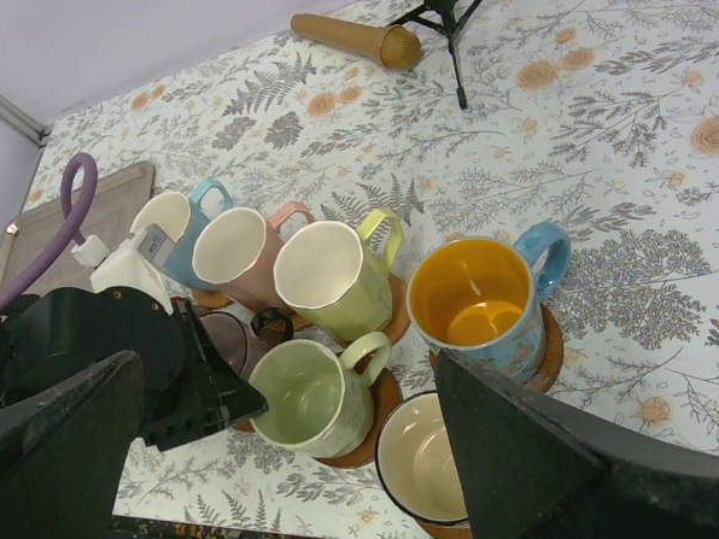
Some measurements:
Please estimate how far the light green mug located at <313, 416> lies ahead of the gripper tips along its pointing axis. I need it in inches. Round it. 5 in more.
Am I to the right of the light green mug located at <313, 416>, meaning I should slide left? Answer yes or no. No
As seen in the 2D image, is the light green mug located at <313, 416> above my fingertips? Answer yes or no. No.
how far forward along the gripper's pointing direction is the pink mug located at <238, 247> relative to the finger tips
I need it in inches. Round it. I'd say 11 in.
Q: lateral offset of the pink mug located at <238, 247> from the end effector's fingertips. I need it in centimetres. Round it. 5 cm left, more or less.
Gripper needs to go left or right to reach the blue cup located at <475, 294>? I'm going with right.
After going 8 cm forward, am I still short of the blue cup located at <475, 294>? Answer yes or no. Yes
